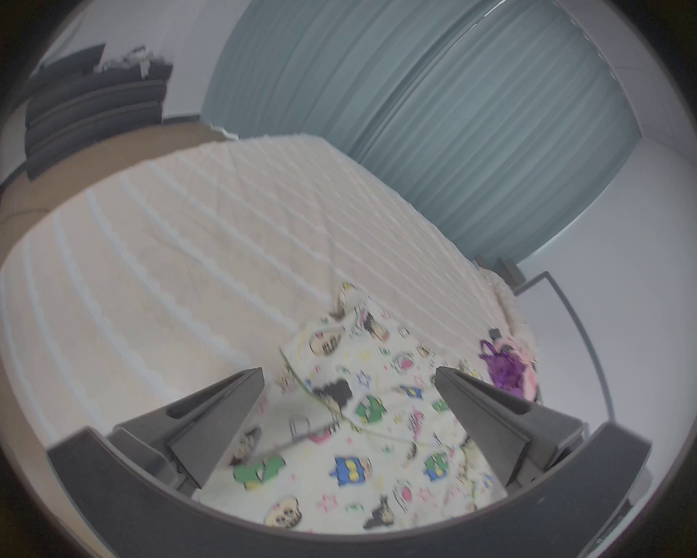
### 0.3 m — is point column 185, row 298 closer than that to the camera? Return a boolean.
true

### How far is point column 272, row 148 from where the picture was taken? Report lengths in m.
0.554 m

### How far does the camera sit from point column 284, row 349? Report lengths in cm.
22.2 cm

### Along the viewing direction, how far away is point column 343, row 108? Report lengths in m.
1.022 m

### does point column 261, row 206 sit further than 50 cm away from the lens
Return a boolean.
false

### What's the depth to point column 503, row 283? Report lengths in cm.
115.0 cm

